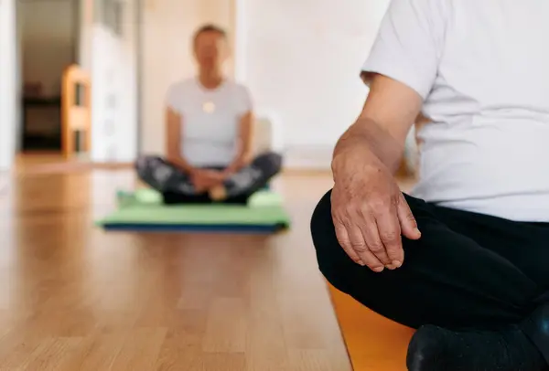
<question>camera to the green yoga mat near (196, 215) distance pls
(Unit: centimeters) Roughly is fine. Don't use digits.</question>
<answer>four hundred sixty-two centimetres</answer>
